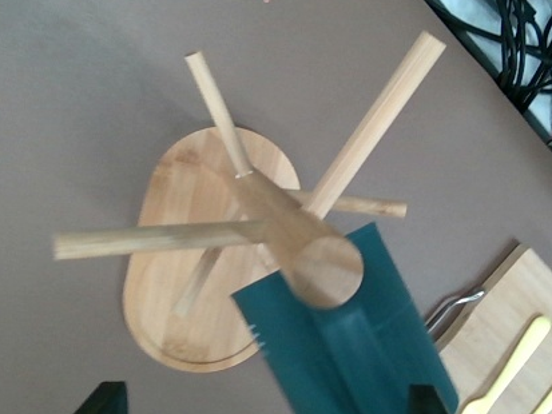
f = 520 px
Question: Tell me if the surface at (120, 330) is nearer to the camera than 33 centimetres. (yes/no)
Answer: No

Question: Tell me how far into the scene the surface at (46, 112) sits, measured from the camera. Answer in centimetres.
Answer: 40.9 centimetres

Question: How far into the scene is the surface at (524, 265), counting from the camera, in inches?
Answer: 19.6 inches

